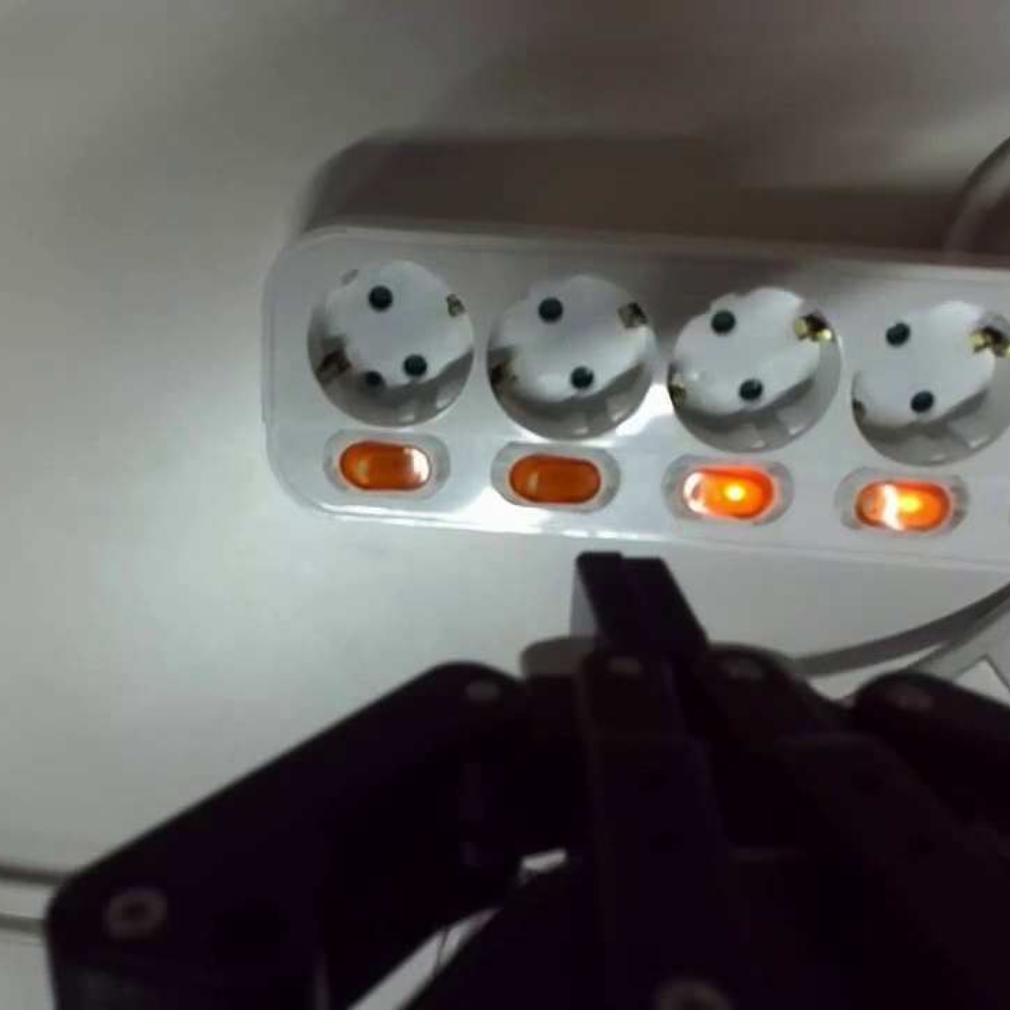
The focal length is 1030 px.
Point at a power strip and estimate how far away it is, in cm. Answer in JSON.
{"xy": [815, 477], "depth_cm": 24.9}
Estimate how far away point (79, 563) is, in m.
0.308
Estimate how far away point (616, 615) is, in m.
0.145
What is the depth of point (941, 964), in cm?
7.5
